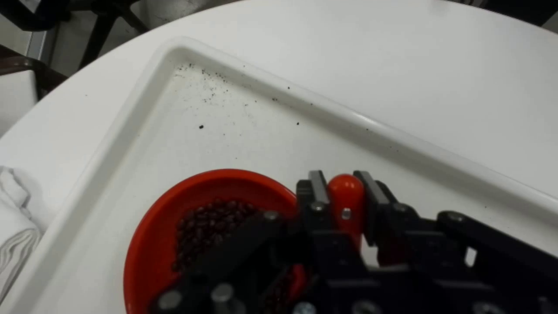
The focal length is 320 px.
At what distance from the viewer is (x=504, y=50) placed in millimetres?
308

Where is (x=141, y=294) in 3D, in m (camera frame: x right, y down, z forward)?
(-0.114, 0.114, 0.267)

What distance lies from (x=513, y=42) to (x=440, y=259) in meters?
0.31

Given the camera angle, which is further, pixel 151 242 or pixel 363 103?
pixel 363 103

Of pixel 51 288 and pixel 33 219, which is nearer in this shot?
pixel 51 288

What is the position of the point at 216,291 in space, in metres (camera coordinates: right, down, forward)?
(-0.017, 0.036, 0.086)

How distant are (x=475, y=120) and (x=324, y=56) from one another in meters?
0.16

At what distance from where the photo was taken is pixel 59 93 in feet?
1.22

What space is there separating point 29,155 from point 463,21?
487 mm

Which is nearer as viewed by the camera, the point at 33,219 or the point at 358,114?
the point at 358,114

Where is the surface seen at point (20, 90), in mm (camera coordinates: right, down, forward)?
(-463, -120, 575)

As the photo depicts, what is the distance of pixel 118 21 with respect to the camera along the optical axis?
1332mm

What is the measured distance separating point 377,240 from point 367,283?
0.205 feet

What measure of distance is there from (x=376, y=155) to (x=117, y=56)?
310 mm

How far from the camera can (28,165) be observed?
0.36 metres

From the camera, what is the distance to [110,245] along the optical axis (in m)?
0.32

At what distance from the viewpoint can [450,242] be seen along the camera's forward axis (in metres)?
0.10

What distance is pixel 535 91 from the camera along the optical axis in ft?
0.97

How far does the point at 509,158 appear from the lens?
0.936ft

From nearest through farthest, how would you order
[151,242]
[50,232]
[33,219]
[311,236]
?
[311,236]
[151,242]
[50,232]
[33,219]

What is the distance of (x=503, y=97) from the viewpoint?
0.978 feet

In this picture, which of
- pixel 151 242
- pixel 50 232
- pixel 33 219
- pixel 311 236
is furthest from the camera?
pixel 33 219

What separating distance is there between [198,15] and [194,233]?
0.810 feet
